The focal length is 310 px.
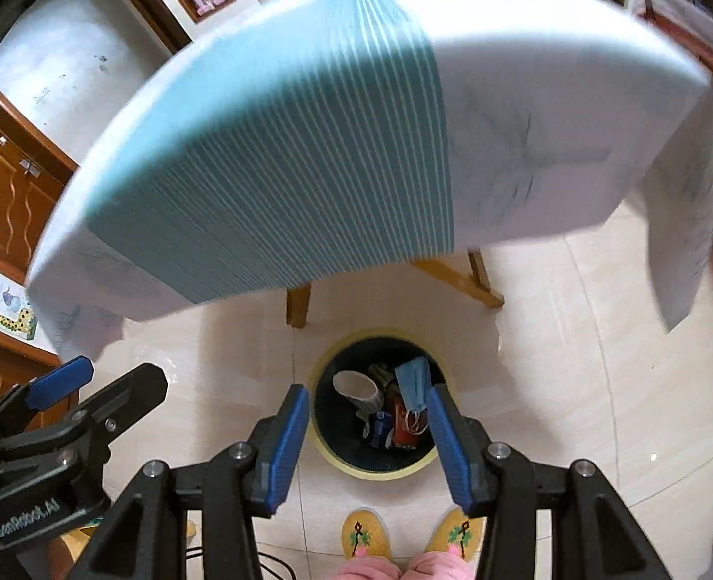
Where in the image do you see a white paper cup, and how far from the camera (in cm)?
(354, 386), 50.1 cm

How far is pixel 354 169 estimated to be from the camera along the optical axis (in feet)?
0.444

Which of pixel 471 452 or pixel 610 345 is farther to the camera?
pixel 610 345

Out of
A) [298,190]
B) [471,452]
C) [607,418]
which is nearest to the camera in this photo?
[471,452]

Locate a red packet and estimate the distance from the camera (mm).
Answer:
(400, 425), 497 mm

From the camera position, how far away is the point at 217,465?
0.221ft

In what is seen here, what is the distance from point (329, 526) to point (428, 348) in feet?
1.723

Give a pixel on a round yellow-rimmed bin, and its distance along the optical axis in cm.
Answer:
[319,441], 43.3 cm

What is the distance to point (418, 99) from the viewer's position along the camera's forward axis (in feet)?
0.339

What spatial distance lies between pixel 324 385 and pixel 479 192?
0.421 meters

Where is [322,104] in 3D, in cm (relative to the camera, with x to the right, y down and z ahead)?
(-1.4, -7.5, 10.7)

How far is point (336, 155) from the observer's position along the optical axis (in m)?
0.128

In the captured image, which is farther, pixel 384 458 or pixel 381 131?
pixel 384 458

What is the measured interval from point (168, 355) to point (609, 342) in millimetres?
1371

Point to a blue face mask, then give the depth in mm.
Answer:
(413, 381), 478 mm

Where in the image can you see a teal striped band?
(278, 158)

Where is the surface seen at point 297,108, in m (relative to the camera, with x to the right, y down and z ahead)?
(-0.025, -0.075, 0.108)

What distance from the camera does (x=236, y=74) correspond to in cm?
12.1

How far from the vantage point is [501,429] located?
0.549 meters

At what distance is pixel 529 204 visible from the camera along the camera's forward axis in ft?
0.499

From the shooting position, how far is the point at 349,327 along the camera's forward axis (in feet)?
2.510

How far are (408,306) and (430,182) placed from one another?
0.608 m
